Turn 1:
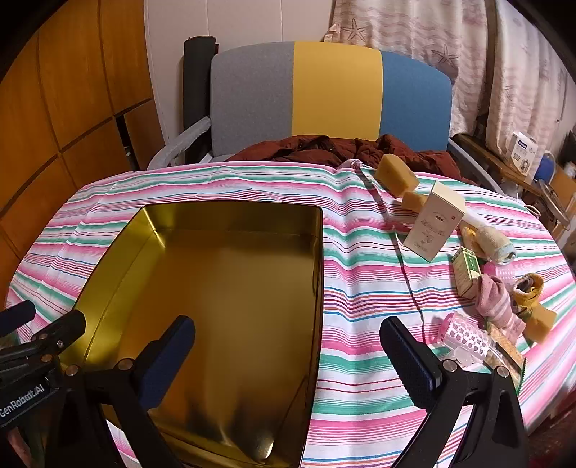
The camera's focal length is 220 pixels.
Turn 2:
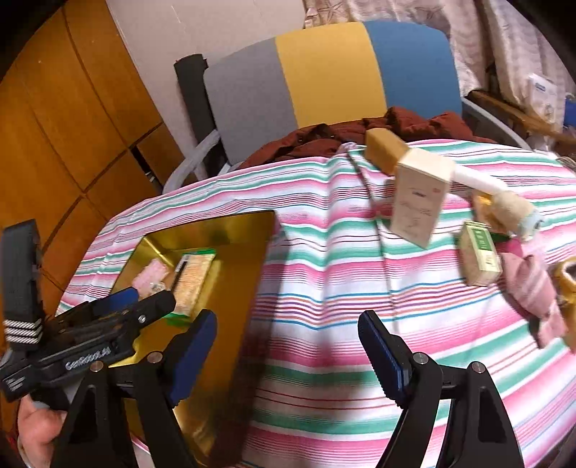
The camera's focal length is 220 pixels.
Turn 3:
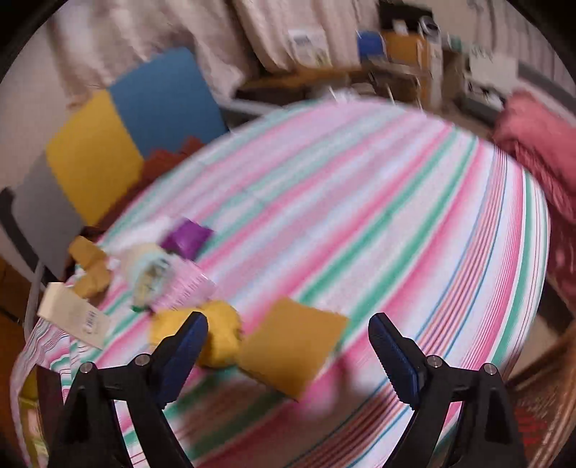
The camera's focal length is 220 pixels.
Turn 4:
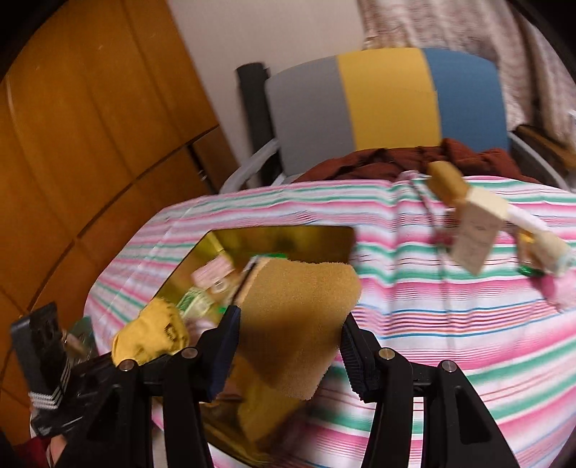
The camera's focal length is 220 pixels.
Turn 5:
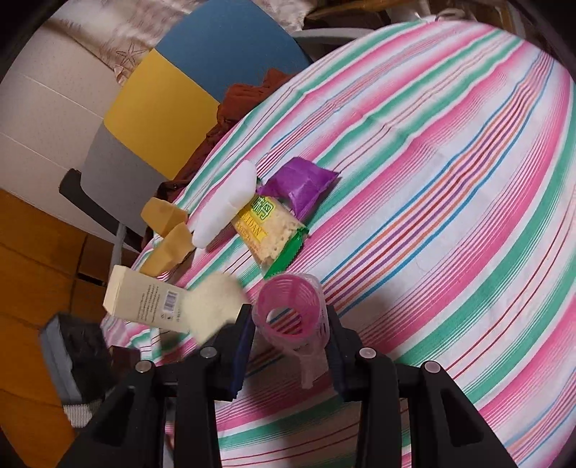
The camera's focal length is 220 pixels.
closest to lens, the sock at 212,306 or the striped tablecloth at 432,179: striped tablecloth
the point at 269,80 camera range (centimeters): 49.1
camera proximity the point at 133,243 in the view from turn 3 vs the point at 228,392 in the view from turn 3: point at 228,392 in the view from turn 3
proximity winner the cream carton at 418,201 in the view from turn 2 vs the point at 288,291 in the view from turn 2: cream carton at 418,201 in the view from turn 2
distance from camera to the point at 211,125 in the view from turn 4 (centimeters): 120.1
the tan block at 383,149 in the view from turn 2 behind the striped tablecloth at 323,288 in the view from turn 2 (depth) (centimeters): 6.5
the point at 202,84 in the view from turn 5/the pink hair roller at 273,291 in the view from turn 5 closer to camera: pink hair roller at 273,291 in the view from turn 5
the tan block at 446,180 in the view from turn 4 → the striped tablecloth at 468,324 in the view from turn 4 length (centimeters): 24.4
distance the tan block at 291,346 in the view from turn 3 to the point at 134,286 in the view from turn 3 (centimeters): 15.3
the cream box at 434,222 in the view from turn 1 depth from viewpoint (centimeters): 23.2
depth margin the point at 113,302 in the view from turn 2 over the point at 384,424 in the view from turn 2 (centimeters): 4.6
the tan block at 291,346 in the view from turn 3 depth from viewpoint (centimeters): 14.1
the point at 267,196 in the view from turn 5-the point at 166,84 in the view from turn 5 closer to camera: point at 267,196 in the view from turn 5
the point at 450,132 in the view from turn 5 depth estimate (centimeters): 12.9
